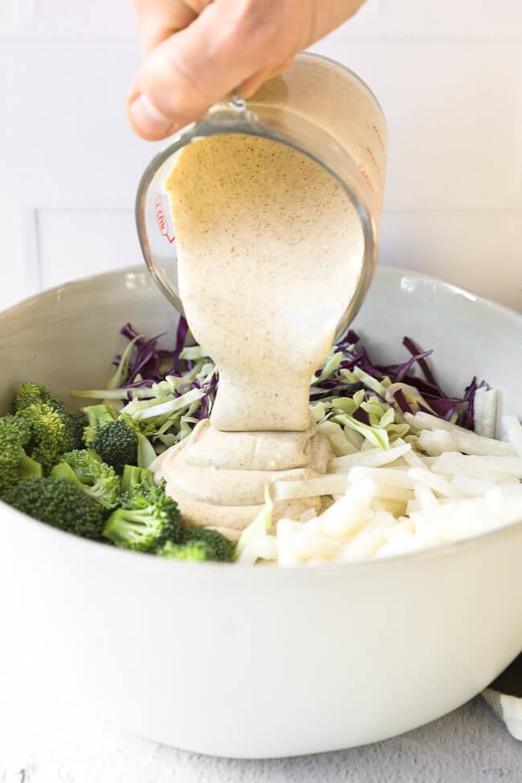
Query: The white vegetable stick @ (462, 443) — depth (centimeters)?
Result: 57.0 cm
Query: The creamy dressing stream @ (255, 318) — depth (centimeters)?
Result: 52.7 cm
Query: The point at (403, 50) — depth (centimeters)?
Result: 63.0 cm
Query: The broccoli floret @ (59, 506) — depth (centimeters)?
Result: 48.4 cm
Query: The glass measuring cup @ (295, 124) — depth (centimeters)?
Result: 46.4 cm
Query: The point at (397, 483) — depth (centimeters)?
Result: 51.1 cm
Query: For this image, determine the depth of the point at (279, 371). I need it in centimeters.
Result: 53.3 cm
